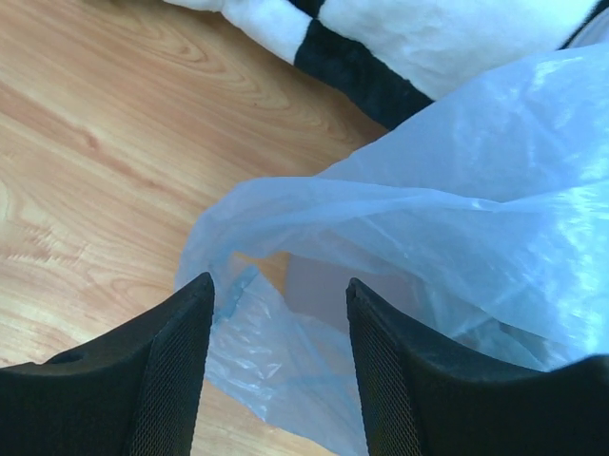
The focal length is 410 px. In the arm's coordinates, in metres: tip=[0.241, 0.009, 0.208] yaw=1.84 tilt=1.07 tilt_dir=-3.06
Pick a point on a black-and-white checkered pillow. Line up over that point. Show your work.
Black-and-white checkered pillow: at (394, 51)
Where the gripper would land: (201, 291)
Error right in the picture ≈ 0.110 m
Error up in the picture ≈ 0.170 m
Picture right, in the arm's axes = (cos(yaw), sin(yaw)) = (cos(1.84), sin(1.84)) = (-0.266, 0.964)
Picture up, in the arm's axes = (-sin(yaw), cos(yaw)) = (-0.964, -0.266)
Move = error right · picture right + error up · picture up = 0.110 · (-0.266, 0.964) + 0.170 · (-0.964, -0.266) = (-0.193, 0.061) m
New position = tip + move = (0.241, 0.009) + (-0.193, 0.061) = (0.048, 0.070) m
Distance to move = √((-0.193)² + 0.061²) = 0.202 m
Lined up to begin with (within 0.02 m)? 0.202 ≥ 0.02, so no
